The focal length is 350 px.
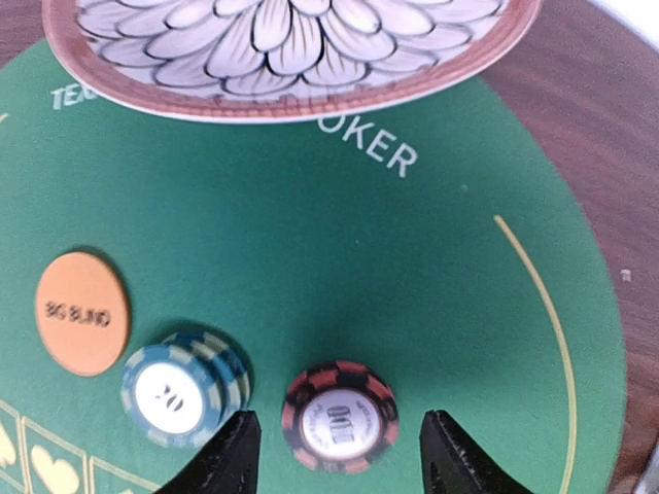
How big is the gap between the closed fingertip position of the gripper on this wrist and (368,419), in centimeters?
1.8

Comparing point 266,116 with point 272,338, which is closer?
point 266,116

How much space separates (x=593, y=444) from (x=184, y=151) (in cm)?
22.8

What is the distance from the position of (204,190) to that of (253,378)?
6.9 centimetres

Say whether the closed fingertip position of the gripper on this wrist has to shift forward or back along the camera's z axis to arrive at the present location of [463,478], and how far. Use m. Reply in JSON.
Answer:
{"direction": "back", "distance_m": 0.034}

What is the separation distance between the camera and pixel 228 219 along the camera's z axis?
118mm

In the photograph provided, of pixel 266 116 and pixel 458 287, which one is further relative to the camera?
pixel 458 287

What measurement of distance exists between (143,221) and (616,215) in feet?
0.672

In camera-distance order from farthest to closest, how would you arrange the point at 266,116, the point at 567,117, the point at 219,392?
the point at 567,117 → the point at 219,392 → the point at 266,116

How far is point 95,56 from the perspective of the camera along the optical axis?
8.6 cm

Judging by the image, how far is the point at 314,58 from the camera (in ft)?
0.361

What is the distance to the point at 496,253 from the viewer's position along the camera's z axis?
12.2 centimetres

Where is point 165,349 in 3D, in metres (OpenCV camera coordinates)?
(-0.058, 0.036, 0.107)

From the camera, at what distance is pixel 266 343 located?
117 millimetres

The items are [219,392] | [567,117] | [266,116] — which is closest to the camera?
[266,116]

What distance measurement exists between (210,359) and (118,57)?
109 millimetres

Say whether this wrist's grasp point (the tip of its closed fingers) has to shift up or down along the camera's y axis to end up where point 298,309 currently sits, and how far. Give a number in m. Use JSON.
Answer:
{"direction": "up", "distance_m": 0.033}

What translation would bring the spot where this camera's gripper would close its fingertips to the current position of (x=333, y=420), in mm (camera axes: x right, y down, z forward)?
(-2, 4, 14)

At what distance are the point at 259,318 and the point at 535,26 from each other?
7.33 inches

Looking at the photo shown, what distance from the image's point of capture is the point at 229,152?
119 mm

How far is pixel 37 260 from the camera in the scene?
4.45 inches

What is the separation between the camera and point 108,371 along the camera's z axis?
113 millimetres

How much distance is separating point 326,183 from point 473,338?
7.8 centimetres

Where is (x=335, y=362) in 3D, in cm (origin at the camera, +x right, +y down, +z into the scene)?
(0.0, 4.0, 11.5)

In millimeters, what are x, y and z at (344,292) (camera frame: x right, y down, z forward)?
(3, 16, 119)

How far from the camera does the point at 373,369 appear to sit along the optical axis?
118mm
